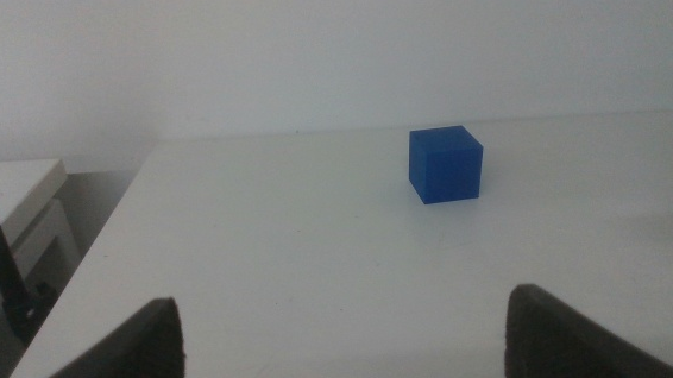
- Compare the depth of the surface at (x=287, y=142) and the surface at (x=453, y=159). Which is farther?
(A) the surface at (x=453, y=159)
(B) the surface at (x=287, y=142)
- (B)
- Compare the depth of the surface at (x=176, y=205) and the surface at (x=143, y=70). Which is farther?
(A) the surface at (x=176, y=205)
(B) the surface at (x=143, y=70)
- (B)
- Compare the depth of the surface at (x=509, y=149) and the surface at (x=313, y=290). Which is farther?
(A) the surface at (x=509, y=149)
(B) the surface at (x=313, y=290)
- (A)
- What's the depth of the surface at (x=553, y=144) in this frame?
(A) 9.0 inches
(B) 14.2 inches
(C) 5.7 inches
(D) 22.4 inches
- (D)
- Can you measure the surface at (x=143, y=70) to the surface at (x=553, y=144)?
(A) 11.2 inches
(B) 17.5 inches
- (B)
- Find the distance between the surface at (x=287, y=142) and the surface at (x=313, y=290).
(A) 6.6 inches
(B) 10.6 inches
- (B)
